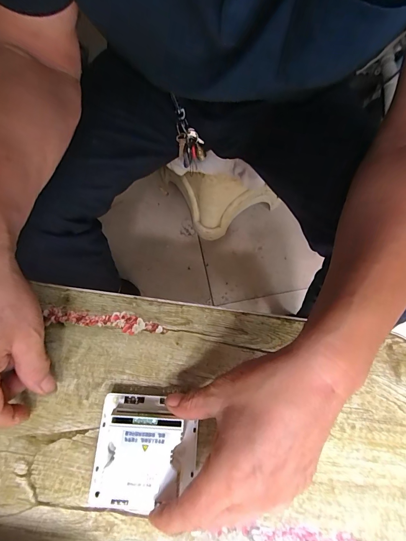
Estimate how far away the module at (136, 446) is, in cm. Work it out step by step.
Edge pixels: (144, 394), (144, 516)
True size ≈ 10.1 cm
Size in the image = 516 - 394 = 122 px
Focal length ≈ 310 px
Depth = focal length · true size / size in the image = 310 · 10.1 / 122 = 25.7 cm
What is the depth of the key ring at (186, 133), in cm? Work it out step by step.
Edge pixels: (174, 95), (184, 168)
True size ≈ 12.6 cm
Size in the image = √((184 - 174)² + (168 - 95)²) = 74 px
Depth = focal length · true size / size in the image = 310 · 12.6 / 74 = 52.8 cm
